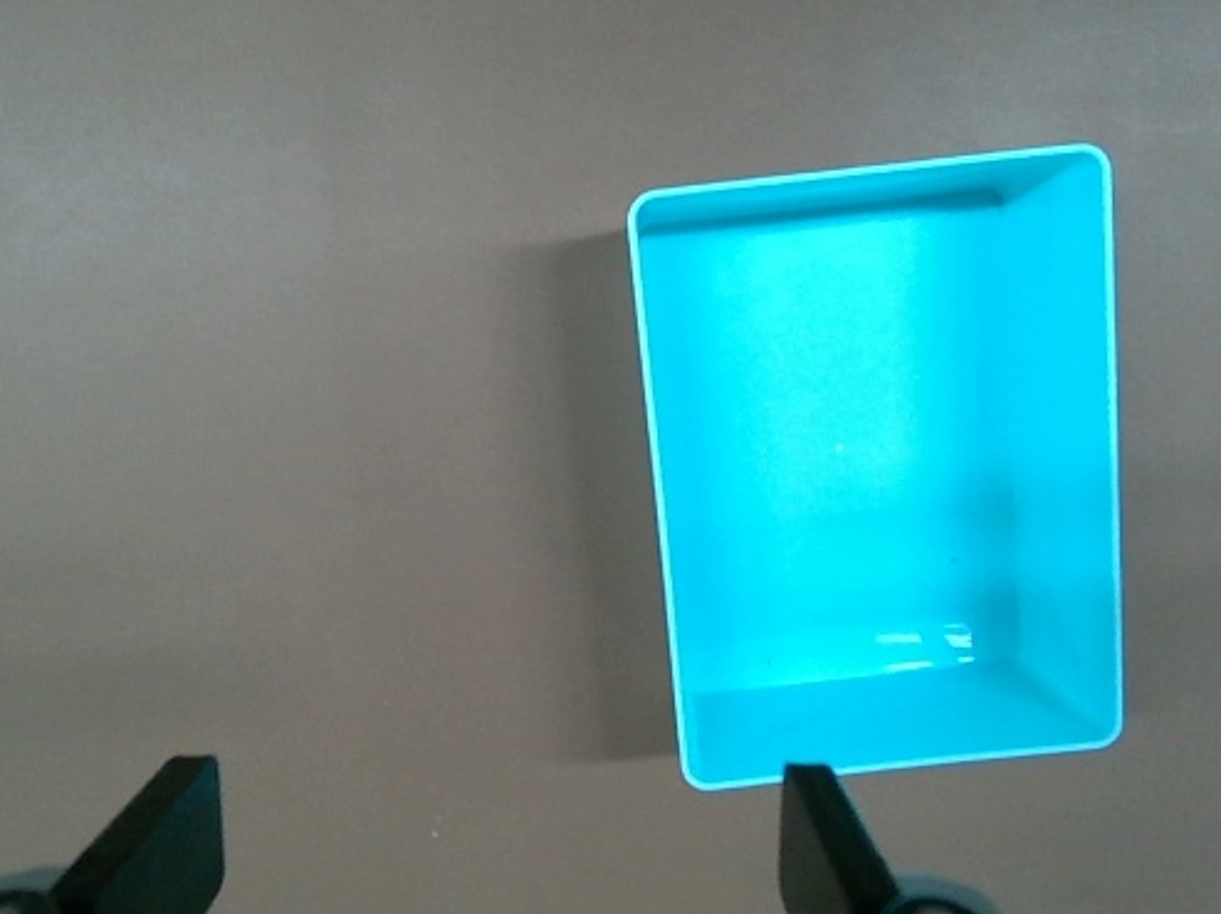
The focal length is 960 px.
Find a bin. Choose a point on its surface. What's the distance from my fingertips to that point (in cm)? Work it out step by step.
Where the fingertips would meet: pixel (511, 784), depth ≈ 16.4 cm
Bin: pixel (1086, 458), depth ≈ 51.8 cm
Ahead = object depth - fingertip depth = 51.8 - 16.4 = 35.4 cm
Right of the fingertips ≈ 29.0 cm
Down from the fingertips ≈ -4.8 cm
Total distance = √(ahead² + right² + down²) = √(35.4² + 29.0² + (-4.8)²) = 46.0 cm
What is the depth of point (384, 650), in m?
0.613
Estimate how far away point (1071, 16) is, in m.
0.561
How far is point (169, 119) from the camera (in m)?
0.567
